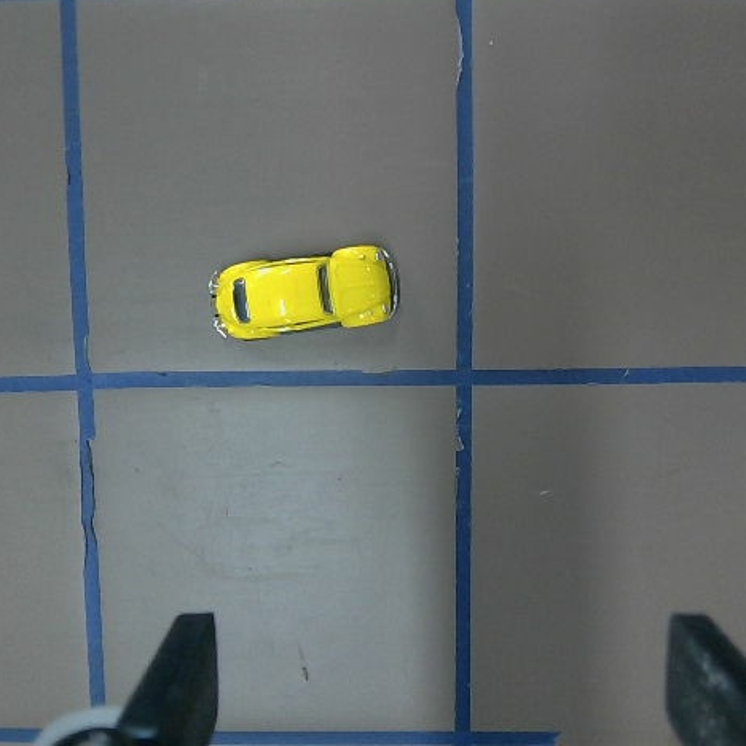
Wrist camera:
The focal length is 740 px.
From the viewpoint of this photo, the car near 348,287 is 43.2 cm away.
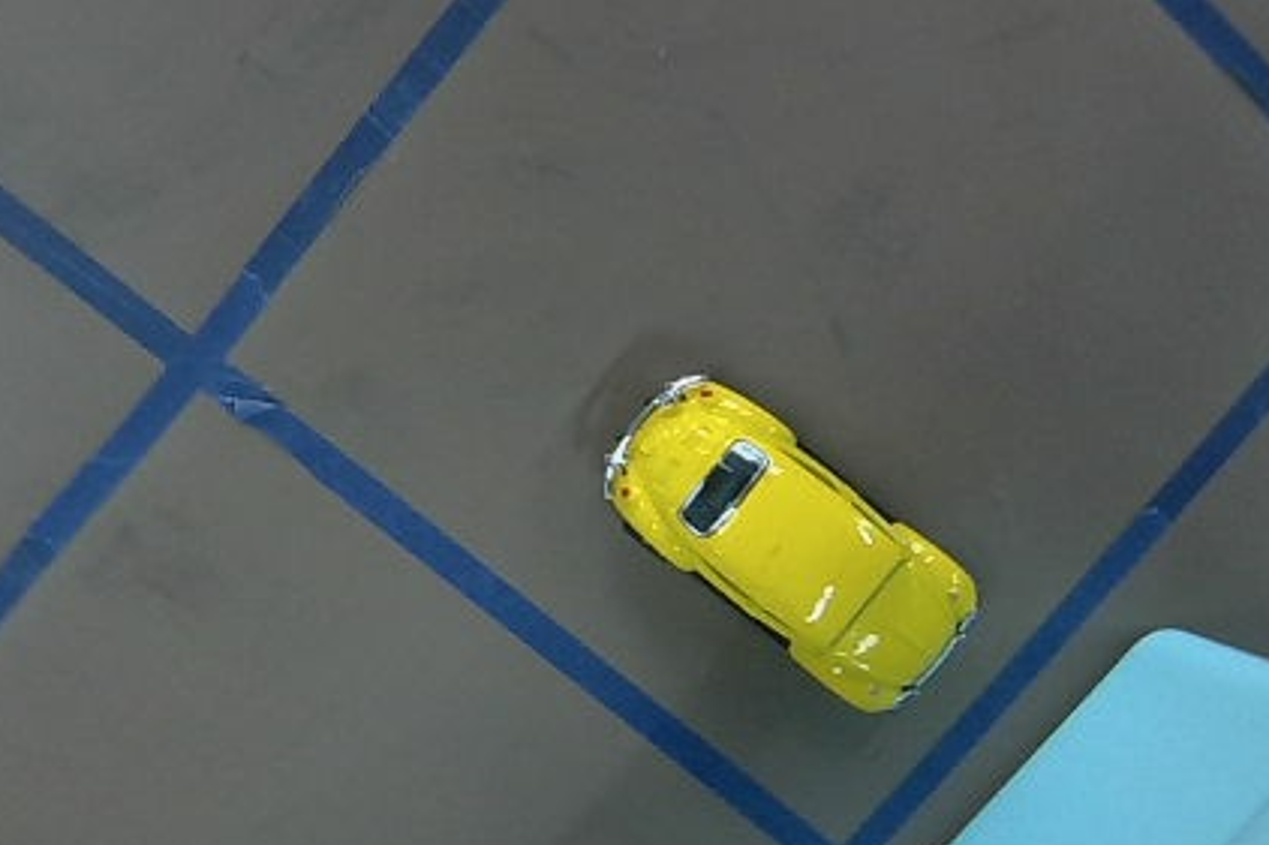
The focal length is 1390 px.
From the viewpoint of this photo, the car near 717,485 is 35.2 cm away.
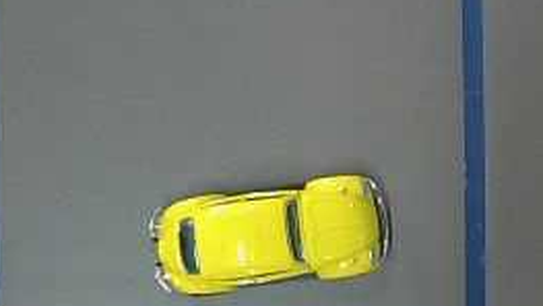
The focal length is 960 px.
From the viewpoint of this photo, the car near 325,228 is 43.8 cm away.
